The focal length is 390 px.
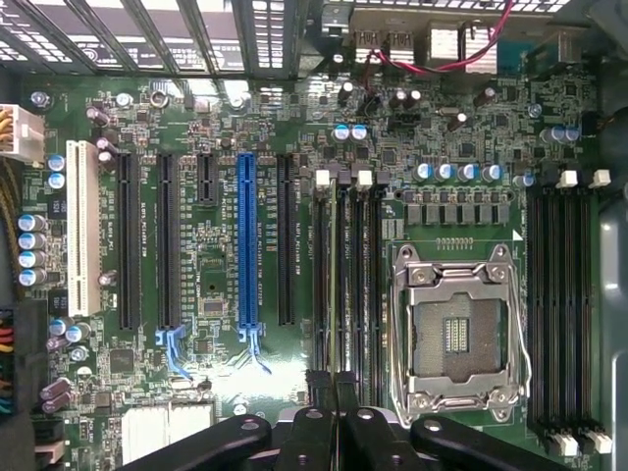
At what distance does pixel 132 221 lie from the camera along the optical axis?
201 millimetres

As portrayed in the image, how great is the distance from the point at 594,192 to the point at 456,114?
0.291 feet

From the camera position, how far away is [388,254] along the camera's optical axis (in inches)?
8.50

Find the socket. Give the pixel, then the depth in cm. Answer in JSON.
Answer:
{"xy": [457, 324], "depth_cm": 21.8}

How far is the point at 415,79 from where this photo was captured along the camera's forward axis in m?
0.217

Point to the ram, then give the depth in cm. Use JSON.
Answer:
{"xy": [333, 275], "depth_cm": 20.8}

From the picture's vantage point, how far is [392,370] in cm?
21.6

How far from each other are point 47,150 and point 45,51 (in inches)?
1.91

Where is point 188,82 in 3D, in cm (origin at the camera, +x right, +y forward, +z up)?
(-6.7, 20.6, 8.4)

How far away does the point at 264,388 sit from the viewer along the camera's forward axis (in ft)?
0.689

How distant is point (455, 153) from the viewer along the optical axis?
0.221 meters

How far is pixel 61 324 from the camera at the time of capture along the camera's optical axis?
194mm

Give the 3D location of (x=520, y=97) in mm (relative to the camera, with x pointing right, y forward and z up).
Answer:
(122, 225, 84)

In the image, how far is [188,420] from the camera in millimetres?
201

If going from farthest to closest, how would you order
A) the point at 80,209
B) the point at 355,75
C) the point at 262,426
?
the point at 355,75, the point at 80,209, the point at 262,426

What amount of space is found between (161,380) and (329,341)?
9.2cm

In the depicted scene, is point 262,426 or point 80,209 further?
point 80,209

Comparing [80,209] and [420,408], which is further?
[420,408]

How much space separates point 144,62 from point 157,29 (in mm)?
35
